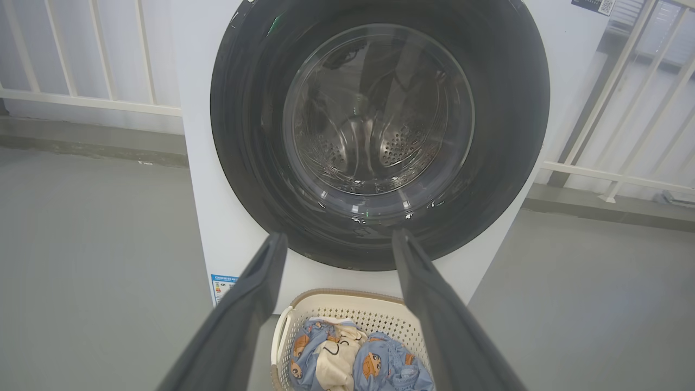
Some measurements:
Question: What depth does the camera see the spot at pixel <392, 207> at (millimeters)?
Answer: 508

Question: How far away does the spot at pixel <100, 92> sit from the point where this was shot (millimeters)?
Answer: 1067

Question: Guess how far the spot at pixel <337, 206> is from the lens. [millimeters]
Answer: 486

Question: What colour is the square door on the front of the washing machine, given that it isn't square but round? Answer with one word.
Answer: Black

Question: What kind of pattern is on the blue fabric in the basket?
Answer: Brown cartoon bear-like faces

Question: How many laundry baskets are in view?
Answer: Just one

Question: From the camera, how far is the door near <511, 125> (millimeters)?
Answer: 380

